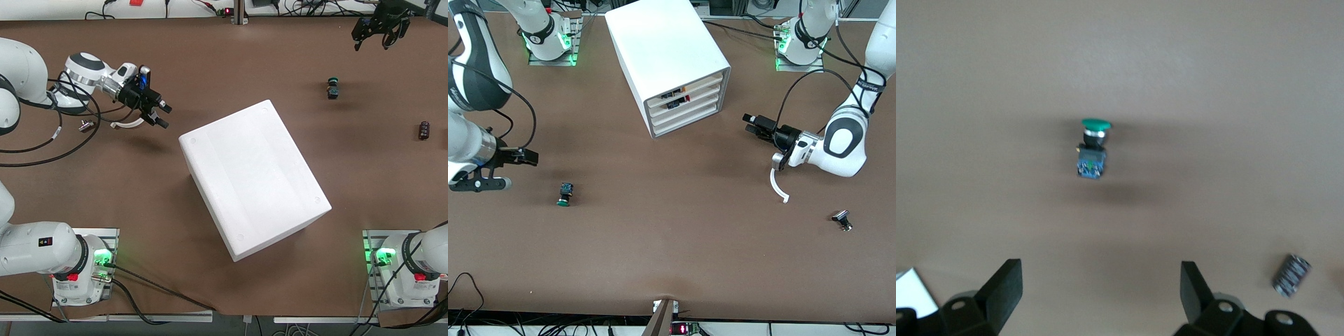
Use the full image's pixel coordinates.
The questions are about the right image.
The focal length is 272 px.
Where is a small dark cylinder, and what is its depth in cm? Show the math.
Location: (1290, 274)
Opposite edges: (1279, 292), (1301, 258)
Span in pixels = √((1301 - 1279)² + (292 - 258)²) = 40 px
Physical span ≈ 6.5 cm
Depth = focal length · physical span / span in pixels = 272 · 6.5 / 40 = 44.2 cm
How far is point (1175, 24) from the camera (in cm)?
34.5
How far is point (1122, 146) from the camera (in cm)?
38.9
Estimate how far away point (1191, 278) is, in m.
0.13
